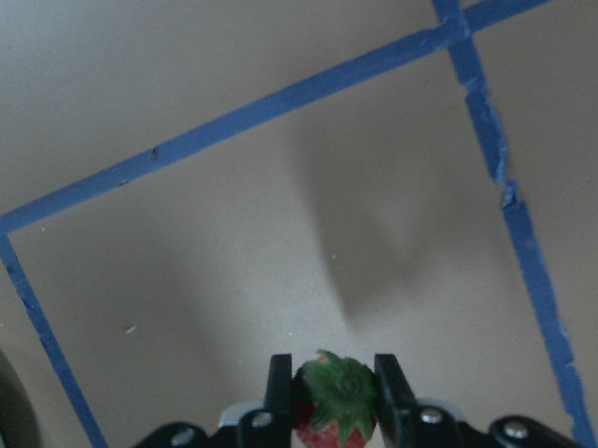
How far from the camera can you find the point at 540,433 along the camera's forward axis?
10.3 centimetres

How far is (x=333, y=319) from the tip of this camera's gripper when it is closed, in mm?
35

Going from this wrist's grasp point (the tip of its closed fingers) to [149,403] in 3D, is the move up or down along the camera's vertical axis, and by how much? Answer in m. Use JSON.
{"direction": "down", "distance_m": 0.031}

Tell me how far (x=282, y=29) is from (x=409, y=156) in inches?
2.84

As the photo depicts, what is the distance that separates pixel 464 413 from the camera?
0.619ft

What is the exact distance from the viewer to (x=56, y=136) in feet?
0.656

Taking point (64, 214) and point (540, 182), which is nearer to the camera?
point (540, 182)

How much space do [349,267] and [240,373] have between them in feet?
0.242

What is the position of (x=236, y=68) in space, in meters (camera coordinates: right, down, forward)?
(-0.026, -0.065, 0.180)

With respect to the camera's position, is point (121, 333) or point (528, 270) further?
point (121, 333)

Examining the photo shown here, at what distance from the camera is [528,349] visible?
17.9 cm

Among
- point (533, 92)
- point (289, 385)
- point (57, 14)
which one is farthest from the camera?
point (57, 14)

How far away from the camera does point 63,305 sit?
0.215m

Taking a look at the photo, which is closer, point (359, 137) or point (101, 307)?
point (359, 137)

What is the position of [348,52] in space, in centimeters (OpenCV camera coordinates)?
(1.9, -6.9, 17.2)

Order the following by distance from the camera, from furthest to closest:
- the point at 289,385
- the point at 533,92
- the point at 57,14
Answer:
the point at 57,14 → the point at 533,92 → the point at 289,385

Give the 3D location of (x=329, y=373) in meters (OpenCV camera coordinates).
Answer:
(0.010, 0.049, 0.143)

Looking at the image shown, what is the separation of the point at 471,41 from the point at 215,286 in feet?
0.480

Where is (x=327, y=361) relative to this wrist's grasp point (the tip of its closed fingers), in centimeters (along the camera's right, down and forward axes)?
(-0.3, -1.1, -1.2)

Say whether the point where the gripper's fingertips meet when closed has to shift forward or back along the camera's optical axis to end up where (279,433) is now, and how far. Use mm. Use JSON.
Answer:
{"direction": "back", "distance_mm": 53}

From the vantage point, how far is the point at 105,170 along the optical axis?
199mm

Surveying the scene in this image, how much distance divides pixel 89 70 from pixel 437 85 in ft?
0.490

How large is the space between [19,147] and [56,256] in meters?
0.055

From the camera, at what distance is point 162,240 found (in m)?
0.199

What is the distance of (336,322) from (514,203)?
0.088 m

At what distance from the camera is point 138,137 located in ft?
0.632

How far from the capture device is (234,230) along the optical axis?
192mm
